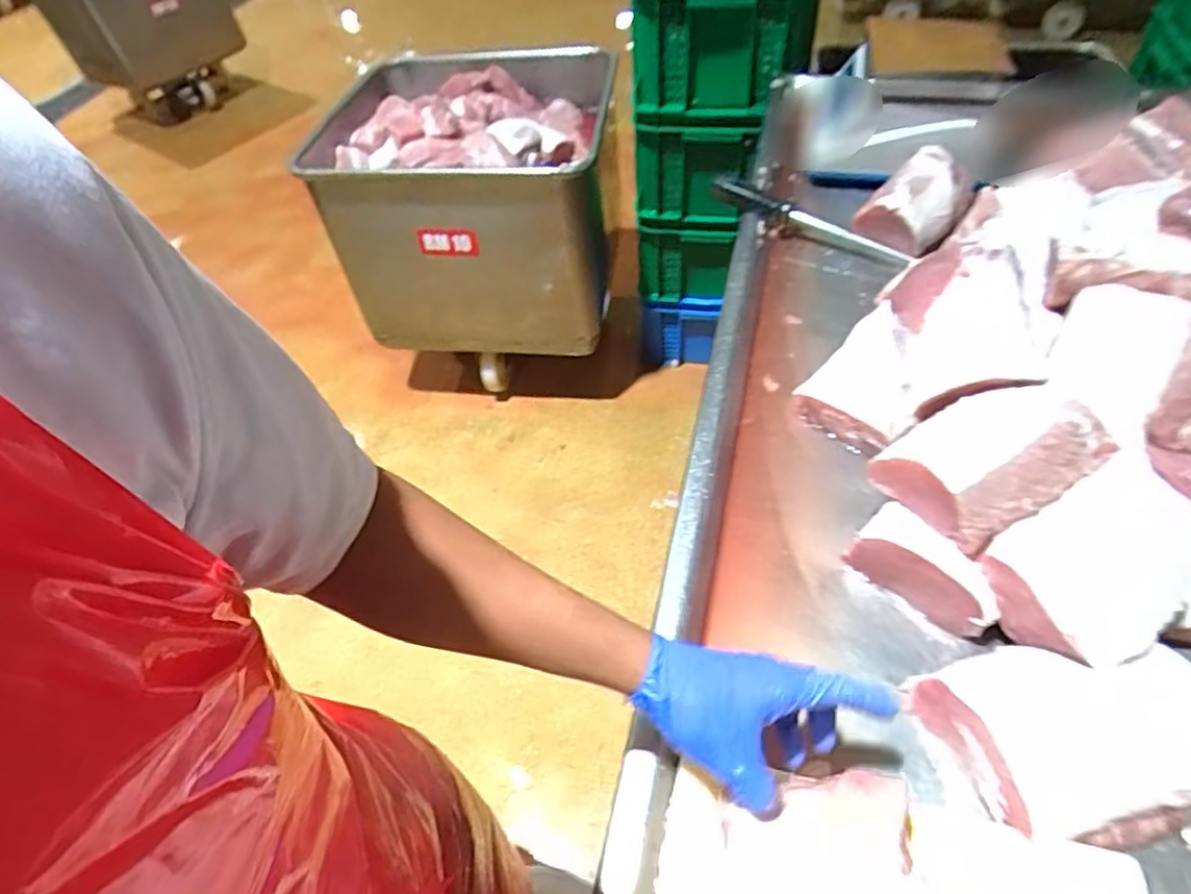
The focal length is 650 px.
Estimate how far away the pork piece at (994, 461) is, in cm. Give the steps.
Endpoints: (918, 517), (1077, 400)
Physical size ≈ 16.9 cm
Apparent size = sqrt((1077 - 918)^2 + (517 - 400)^2) = 197 px
Depth = focal length * physical size / apparent size = 650 * 16.9 / 197 = 55.8 cm
